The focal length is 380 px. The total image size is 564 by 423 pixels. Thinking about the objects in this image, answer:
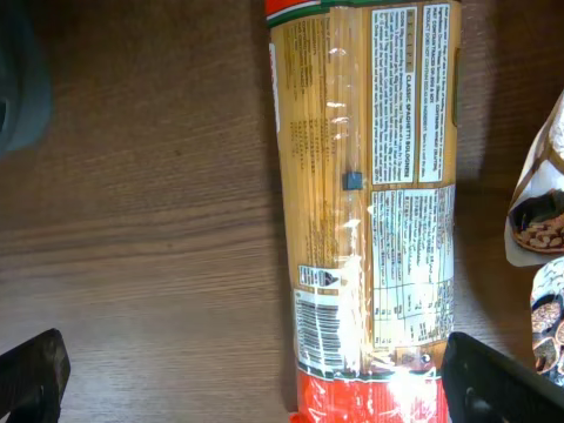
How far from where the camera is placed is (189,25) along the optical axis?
205mm

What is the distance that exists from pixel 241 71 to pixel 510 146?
0.144m

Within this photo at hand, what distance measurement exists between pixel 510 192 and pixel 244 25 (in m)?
0.164

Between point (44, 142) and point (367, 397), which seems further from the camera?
point (44, 142)

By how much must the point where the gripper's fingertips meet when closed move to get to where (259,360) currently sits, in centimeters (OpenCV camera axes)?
(-0.8, 6.2, 15.3)

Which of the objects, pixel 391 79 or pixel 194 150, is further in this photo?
pixel 194 150

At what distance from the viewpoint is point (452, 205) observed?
0.621ft

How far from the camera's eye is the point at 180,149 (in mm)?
222

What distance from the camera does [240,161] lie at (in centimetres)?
21.9

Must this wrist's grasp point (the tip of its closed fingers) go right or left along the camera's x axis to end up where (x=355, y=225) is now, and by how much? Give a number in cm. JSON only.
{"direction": "right", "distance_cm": 4.1}

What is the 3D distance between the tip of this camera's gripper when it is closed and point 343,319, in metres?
0.107

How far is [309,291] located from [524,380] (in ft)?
0.422

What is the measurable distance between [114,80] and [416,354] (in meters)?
0.226

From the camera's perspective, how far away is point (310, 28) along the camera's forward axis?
6.59 inches

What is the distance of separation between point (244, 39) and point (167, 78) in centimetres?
5.0

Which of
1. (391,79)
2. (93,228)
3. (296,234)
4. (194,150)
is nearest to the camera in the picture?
(391,79)

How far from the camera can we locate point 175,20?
0.206m

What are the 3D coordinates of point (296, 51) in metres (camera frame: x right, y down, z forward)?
(0.006, -0.072, 0.172)

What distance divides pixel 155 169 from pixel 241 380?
14.9 centimetres

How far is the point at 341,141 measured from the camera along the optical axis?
175 mm

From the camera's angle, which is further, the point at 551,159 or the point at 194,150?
the point at 194,150

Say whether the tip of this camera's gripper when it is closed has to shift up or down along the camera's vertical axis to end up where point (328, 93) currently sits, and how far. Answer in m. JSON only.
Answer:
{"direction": "up", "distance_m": 0.087}

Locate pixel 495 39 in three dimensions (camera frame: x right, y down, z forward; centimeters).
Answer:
(10.2, -8.2, 18.8)

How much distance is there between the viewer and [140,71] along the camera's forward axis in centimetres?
21.5

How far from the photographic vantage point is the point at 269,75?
20.6cm

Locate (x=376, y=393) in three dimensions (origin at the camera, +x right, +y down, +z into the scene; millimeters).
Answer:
(49, 94, 201)

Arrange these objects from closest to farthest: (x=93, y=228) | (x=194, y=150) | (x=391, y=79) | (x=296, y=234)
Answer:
(x=391, y=79) → (x=296, y=234) → (x=194, y=150) → (x=93, y=228)
